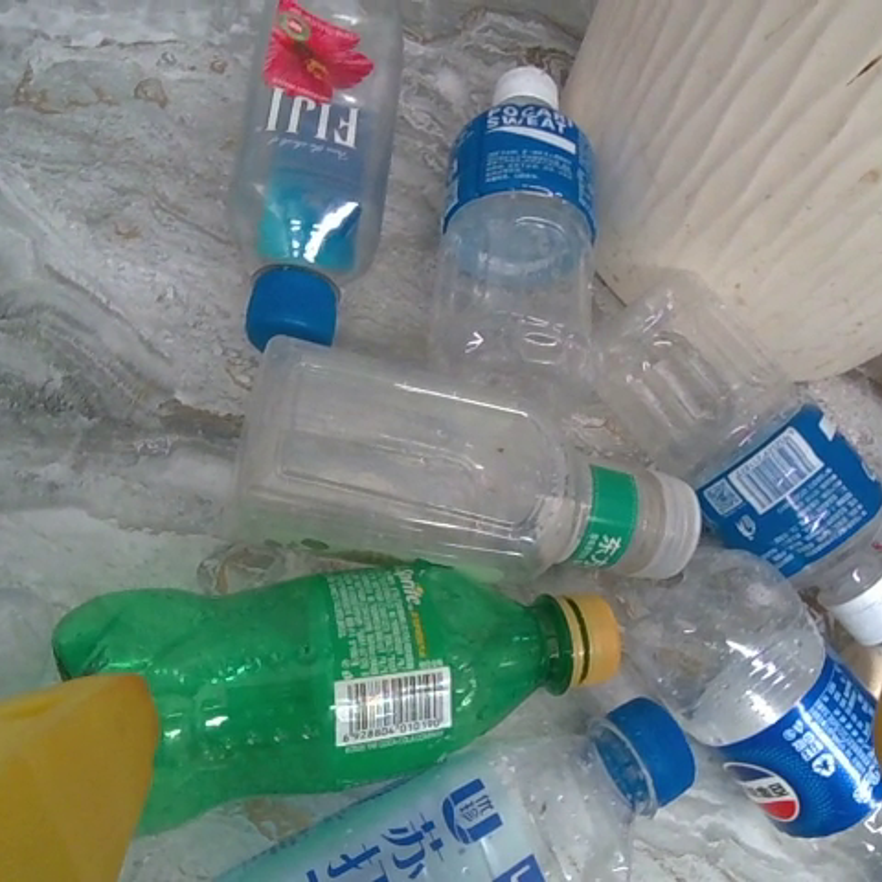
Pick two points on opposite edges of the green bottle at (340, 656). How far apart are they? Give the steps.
Actual size ~ 5.8 cm
Edge pixels: (321, 573), (369, 781)
Size in pixels = sqrt((369 - 321)**2 + (781 - 573)**2) = 213 px
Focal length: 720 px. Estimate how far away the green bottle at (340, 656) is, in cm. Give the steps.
Distance = focal length * actual size / size in pixels = 720 * 5.8 / 213 = 19.6 cm
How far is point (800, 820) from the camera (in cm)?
23.4
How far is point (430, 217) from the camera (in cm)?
33.0
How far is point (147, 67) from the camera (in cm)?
31.2
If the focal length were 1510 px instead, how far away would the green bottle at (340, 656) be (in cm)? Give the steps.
Distance = focal length * actual size / size in pixels = 1510 * 5.8 / 213 = 41.1 cm
